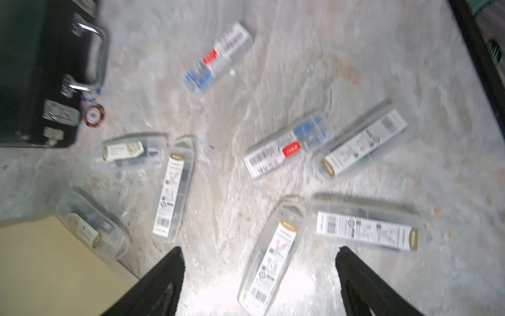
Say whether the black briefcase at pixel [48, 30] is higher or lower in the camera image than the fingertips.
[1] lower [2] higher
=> [2]
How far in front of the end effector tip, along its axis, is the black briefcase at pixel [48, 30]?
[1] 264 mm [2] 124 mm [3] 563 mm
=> [1]
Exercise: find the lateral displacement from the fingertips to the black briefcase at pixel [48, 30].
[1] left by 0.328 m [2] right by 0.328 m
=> [1]
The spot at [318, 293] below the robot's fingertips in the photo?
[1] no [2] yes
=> [2]
